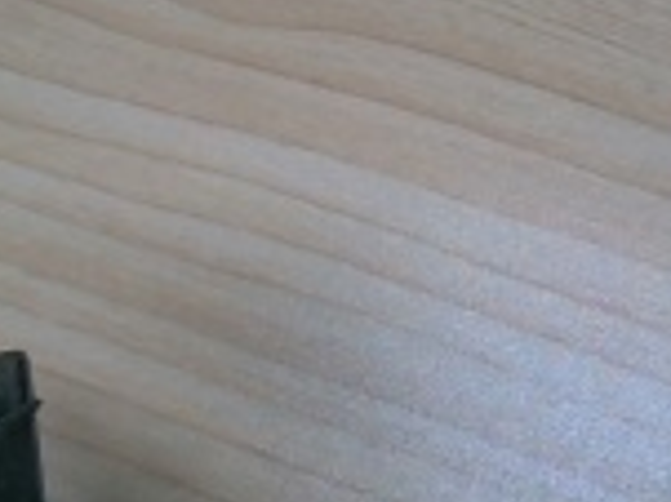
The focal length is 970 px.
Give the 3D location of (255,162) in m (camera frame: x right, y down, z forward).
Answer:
(-0.011, -0.012, 0.132)

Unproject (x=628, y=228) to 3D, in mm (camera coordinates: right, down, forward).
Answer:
(38, -3, 126)

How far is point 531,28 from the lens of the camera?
0.15m

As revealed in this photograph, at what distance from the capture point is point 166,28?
0.476 feet

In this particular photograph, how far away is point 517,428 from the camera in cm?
11.0

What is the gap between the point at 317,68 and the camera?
141mm

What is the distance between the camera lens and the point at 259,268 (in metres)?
0.12

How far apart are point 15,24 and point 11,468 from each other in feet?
0.28

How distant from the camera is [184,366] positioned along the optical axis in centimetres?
11.4

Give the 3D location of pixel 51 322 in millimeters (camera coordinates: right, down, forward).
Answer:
(-35, 9, 118)

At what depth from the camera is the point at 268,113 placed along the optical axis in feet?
0.45

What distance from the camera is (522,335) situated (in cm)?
11.7

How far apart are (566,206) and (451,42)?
3.2 centimetres

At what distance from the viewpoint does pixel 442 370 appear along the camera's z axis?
114 millimetres

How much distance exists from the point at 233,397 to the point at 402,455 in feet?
0.07

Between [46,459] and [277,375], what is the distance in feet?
0.09

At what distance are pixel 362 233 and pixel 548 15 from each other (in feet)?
0.16
